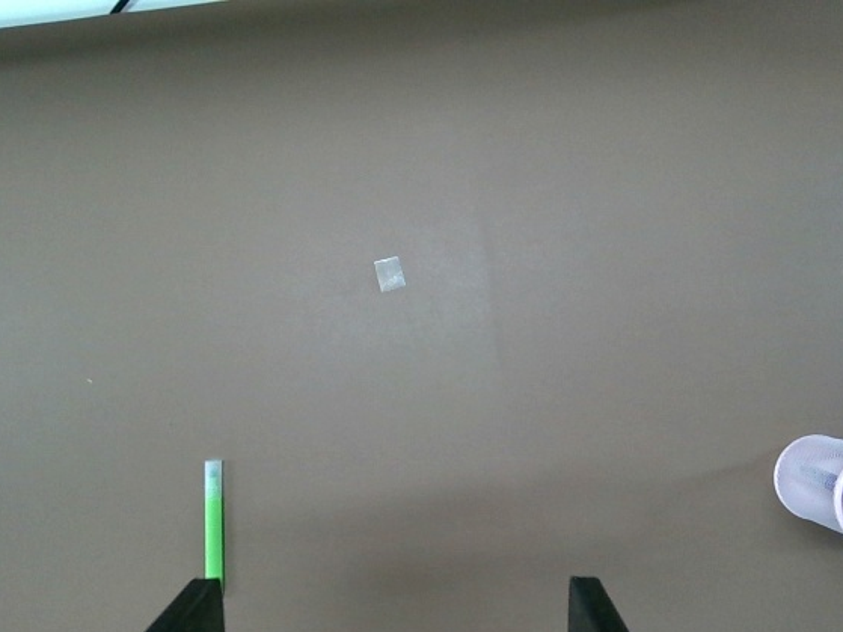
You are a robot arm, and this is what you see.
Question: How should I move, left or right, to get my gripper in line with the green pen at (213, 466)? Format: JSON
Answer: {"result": "left"}

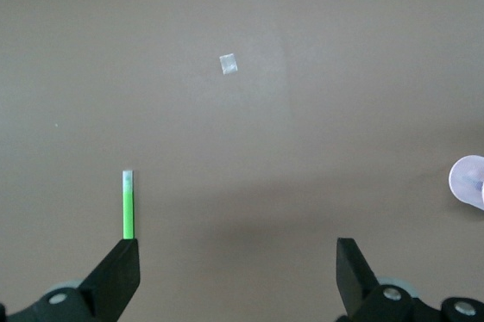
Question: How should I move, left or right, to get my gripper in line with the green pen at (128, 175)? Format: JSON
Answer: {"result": "left"}

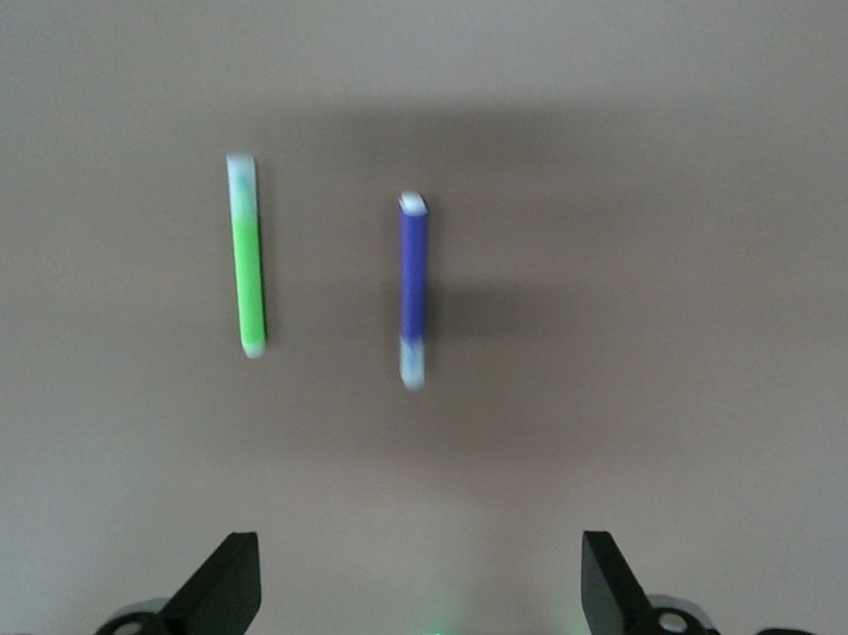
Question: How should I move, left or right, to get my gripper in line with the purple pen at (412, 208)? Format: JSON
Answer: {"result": "left"}

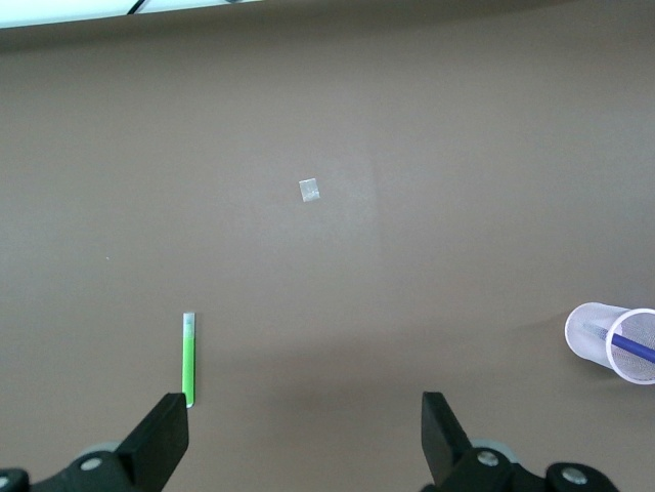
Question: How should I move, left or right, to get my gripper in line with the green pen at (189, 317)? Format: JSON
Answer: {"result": "left"}

